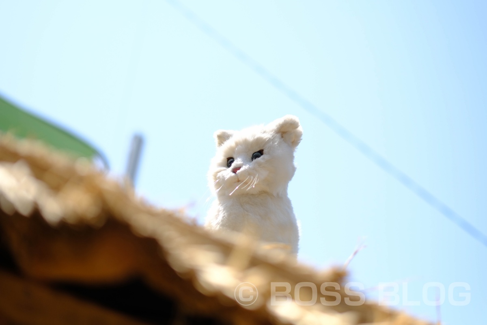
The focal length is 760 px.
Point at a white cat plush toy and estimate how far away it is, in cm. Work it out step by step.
Pixel: (256, 181)
Edge pixels: (252, 236), (260, 126)
Span in pixels = √((260 − 252)² + (236 − 126)²) = 110 px
Physical span ≈ 20.0 cm
Depth = focal length × physical span / span in pixels = 760 × 20.0 / 110 = 138.2 cm
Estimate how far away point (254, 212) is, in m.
1.331
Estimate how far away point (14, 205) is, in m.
0.690
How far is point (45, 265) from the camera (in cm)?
69.8
